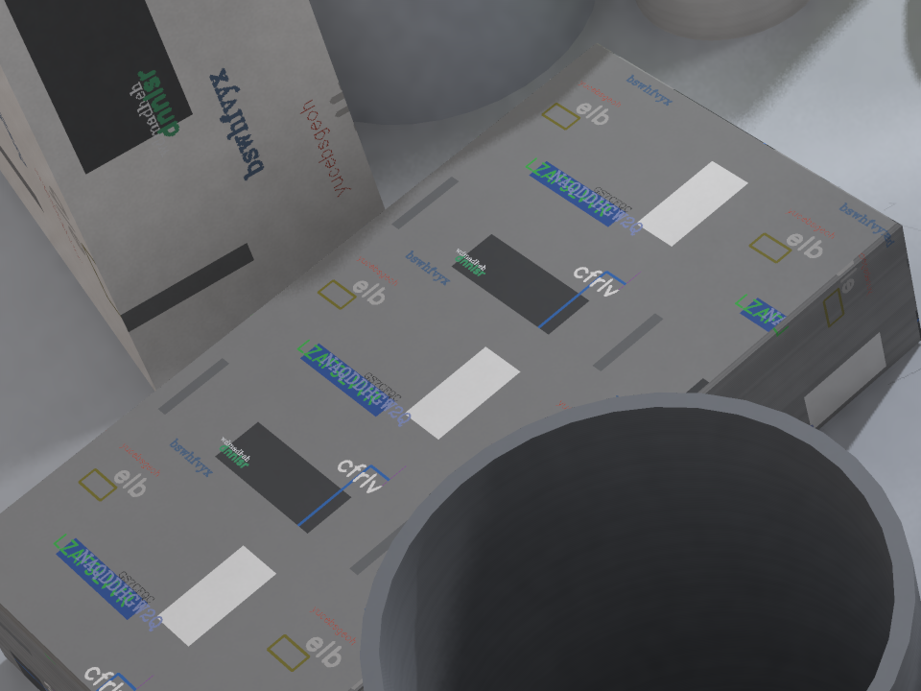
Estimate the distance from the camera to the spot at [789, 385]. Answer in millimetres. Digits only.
577

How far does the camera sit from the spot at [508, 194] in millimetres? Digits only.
607

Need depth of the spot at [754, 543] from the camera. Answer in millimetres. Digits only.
478

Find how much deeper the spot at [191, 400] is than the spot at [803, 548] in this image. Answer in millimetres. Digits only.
118

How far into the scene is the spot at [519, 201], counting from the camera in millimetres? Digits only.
605

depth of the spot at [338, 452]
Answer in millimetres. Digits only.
570

